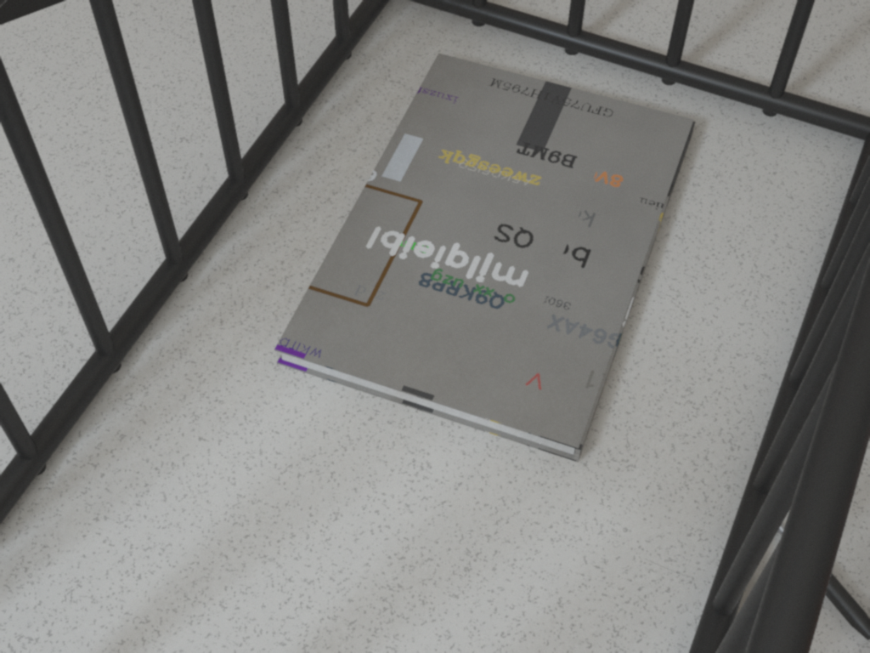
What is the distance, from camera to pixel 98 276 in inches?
19.27

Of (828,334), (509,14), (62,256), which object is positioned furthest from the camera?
(509,14)

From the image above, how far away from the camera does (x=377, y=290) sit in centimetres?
47.3

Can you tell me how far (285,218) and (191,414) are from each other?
0.10 metres

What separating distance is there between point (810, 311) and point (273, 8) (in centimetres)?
25.3

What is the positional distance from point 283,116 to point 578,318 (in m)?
0.17

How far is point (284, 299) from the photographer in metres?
0.48

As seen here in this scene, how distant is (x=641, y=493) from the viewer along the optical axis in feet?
1.42

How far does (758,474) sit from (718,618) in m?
0.06

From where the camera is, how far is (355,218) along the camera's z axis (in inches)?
19.48

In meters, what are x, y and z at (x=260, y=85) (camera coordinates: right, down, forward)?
(-0.084, -0.115, 0.557)

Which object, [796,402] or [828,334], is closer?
[828,334]

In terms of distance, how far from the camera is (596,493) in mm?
432

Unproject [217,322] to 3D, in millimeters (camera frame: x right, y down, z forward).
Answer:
(-89, -2, 476)

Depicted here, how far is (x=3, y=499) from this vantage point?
16.41 inches

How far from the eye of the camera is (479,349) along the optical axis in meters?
0.46

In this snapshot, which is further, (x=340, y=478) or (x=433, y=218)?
(x=433, y=218)

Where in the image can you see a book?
(494,254)
